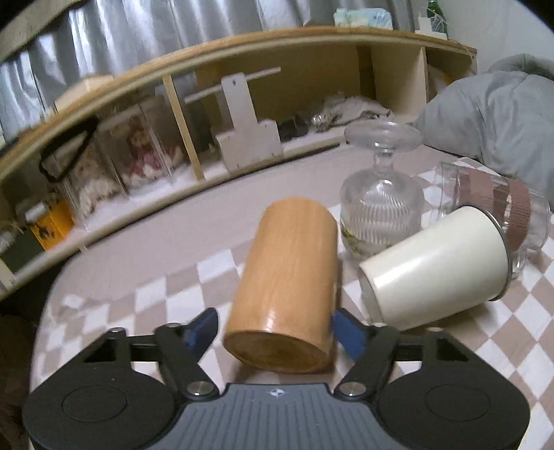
camera to the surface at <193, 252> distance pls
(in inches) Just the number. -> 14.2
camera to the surface at <230, 70> distance pls
(in inches) Just the number. -> 23.8
camera to the surface at <252, 37> distance pls
(in inches) Just the number. -> 15.0
camera to the surface at <194, 178> distance pls
(in inches) Just the number. -> 21.5
camera to the surface at <228, 159> distance pls
(in inches) Just the number. -> 20.5
camera to the surface at <306, 288> distance pls
(in inches) Just the number. -> 6.1
